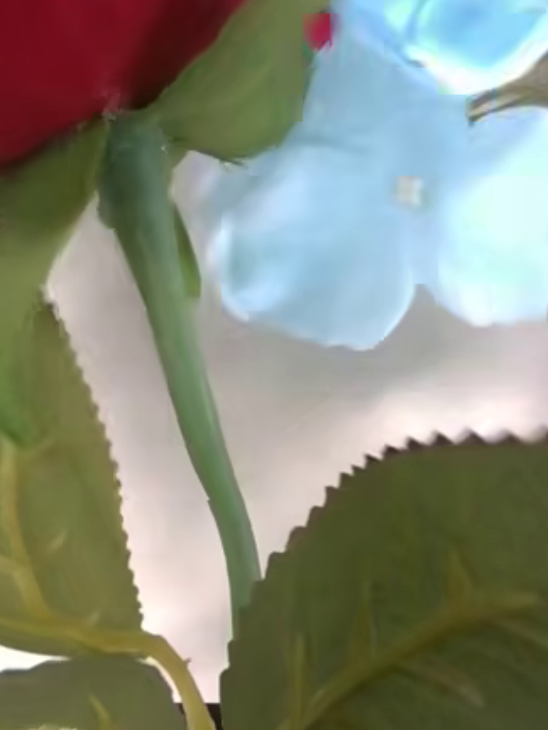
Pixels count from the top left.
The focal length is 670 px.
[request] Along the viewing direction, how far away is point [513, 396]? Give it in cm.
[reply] 19.3
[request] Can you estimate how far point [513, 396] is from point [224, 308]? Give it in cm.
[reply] 8.8
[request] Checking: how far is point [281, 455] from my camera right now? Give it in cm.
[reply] 17.3
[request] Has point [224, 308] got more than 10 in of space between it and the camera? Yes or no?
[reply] no
